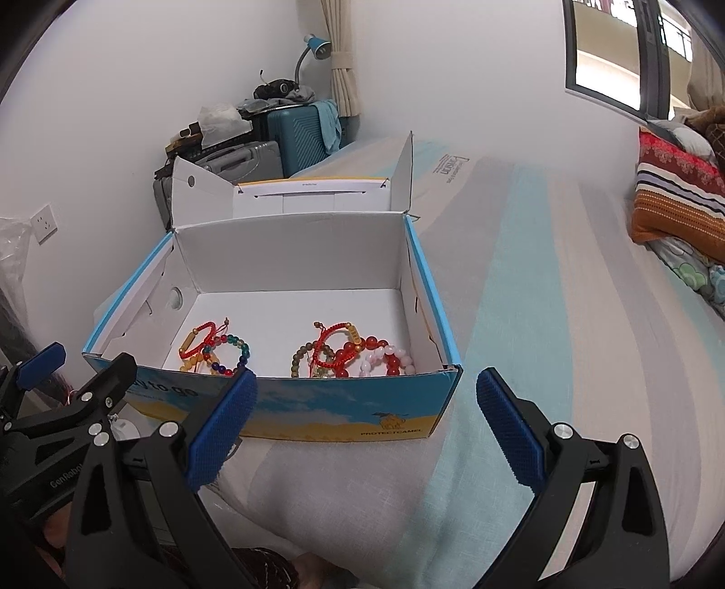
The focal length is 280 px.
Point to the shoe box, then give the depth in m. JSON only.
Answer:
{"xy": [345, 408], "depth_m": 0.187}

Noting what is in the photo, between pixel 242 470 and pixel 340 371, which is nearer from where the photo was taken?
pixel 242 470

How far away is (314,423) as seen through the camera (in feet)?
0.673

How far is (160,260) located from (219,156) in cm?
66.2

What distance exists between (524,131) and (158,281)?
4.281ft

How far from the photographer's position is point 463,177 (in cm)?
85.9

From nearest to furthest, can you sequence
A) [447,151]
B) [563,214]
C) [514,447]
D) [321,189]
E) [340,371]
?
[514,447] → [340,371] → [321,189] → [563,214] → [447,151]

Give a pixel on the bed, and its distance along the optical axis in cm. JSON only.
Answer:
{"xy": [544, 317], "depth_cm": 35.4}

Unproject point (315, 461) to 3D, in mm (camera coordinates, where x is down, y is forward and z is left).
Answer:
(154, 221, 50)

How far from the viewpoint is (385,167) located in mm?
909

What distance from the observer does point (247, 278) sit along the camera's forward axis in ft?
1.267

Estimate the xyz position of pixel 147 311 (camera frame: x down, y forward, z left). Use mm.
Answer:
(21, 268, 279)

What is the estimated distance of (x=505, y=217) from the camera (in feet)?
2.101

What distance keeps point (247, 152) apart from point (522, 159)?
1.102 metres

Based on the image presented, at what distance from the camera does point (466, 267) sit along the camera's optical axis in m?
0.453

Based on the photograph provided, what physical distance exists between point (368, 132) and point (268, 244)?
116.2 cm

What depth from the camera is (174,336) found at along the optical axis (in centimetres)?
32.3

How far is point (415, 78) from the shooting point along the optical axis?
0.967m

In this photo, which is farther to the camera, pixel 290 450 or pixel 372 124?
pixel 372 124
